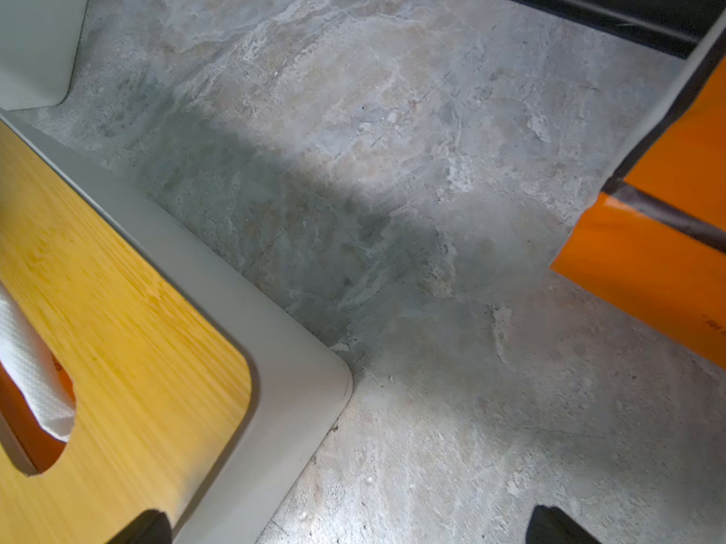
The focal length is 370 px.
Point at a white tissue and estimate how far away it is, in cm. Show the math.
Pixel: (26, 358)
Edges: (0, 361), (39, 337)
Size in pixels = sqrt((39 - 0)^2 + (361 - 337)^2) = 46 px
Actual size: about 1.7 cm
Depth = focal length * actual size / size in pixels = 370 * 1.7 / 46 = 13.7 cm
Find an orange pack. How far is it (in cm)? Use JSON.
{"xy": [719, 239], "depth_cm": 8.7}
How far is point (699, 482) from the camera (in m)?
0.140
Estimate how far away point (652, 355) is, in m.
0.149
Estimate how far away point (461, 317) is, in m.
0.174
